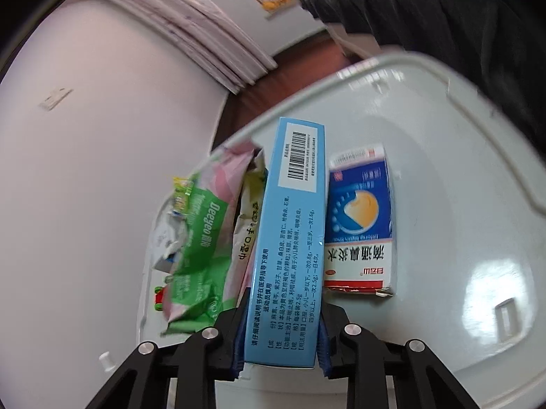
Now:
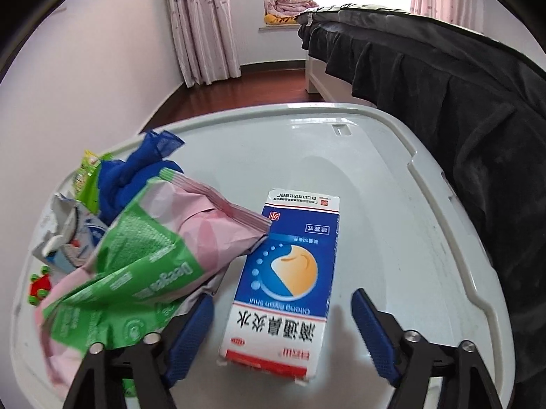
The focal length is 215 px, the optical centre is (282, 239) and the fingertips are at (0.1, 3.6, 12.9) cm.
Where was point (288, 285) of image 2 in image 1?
[358, 221]
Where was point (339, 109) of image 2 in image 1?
[372, 67]
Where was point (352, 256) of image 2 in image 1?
[415, 190]
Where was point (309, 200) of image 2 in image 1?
[360, 155]
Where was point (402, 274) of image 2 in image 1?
[464, 197]
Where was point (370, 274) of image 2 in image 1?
[435, 201]
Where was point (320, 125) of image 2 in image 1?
[362, 86]
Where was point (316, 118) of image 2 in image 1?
[357, 81]
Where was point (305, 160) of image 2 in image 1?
[359, 122]
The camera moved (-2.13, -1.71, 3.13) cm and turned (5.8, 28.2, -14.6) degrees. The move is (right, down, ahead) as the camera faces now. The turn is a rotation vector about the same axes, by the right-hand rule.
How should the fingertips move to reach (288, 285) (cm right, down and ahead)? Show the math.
Same point in image 1: (358, 221)
Lens distortion: too large to triangulate
Estimated depth ≈ 11.1 cm
Right of the camera = (x - centre x) * depth / focal length = (288 - 282) * 11.1 / 215 = 0.3 cm
Down from the camera = (y - centre y) * depth / focal length = (285 - 239) * 11.1 / 215 = 2.4 cm
From the fingertips = (right, down, depth) - fingertips = (0.3, 2.4, 11.1) - (0.1, 3.6, 12.9) = (0.2, -1.2, -1.8) cm
Between the fingers? maybe
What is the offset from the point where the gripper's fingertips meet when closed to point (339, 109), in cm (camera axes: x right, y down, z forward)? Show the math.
Same point in image 1: (372, 67)
Lens distortion: too large to triangulate
Estimated depth ≈ 25.8 cm
Right of the camera ≈ 8.1 cm
Down from the camera ≈ -18.4 cm
From the fingertips = (right, down, depth) - fingertips = (8.1, -18.4, 25.8) - (0.1, 3.6, 12.9) = (8.0, -22.0, 12.9) cm
Between the fingers? no
